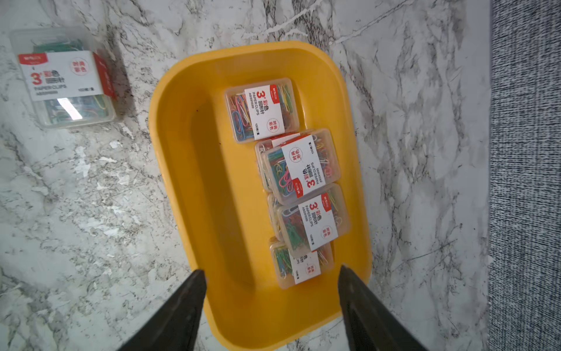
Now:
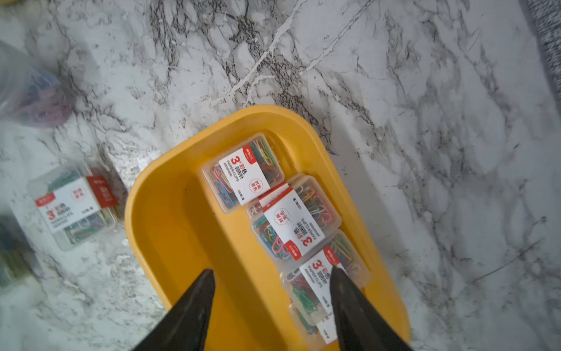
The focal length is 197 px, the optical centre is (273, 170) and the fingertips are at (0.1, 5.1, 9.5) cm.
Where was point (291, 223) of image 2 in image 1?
[302, 164]
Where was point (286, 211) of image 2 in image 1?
[300, 151]
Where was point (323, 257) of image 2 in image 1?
[319, 201]
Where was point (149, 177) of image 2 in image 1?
[181, 72]
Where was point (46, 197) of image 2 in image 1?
[35, 56]
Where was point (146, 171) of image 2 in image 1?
[180, 65]
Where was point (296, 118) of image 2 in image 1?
[333, 70]
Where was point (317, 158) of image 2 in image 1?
[338, 114]
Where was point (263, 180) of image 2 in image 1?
[280, 123]
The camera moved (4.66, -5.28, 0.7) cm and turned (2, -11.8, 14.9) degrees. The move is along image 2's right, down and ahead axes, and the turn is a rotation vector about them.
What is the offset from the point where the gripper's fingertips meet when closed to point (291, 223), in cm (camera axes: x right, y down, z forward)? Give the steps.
Same point in image 1: (302, 164)
Lens distortion: small
Corrected for the turn = (302, 164) rotated by (-2, 11.8, -14.9) degrees = (343, 158)
Parallax in y = 158 - 223 = -65 px
Pixels from centre = 158 - 170 = -12 px
Depth = (focal length × move down - pixels from centre × move ahead) / parallax = (197 × (-5.28) - (-12) × 0.7) / (-65) = (-1040.16 - (-8.4)) / (-65) = -1031.76 / (-65) = 15.9 cm
Right of the camera ≈ 1.5 cm
Down from the camera ≈ 4.0 cm
Offset = (right, down, depth) - fingertips = (1.5, 4.0, 15.9) - (0.1, 5.1, 9.5) = (1.4, -1.1, 6.4) cm
Between the fingers? no
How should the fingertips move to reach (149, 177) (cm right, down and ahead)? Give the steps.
Same point in image 1: (181, 72)
Lens distortion: small, but non-square pixels can throw off triangulation
Estimated depth ≈ 14.7 cm
Right of the camera = (x - centre x) × depth / focal length = (149 - 273) × 14.7 / 197 = -9.3 cm
Down from the camera = (y - centre y) × depth / focal length = (177 - 170) × 14.7 / 197 = 0.5 cm
Offset = (right, down, depth) - fingertips = (-9.3, 0.5, 14.7) - (0.1, 5.1, 9.5) = (-9.4, -4.6, 5.2) cm
Between the fingers? no
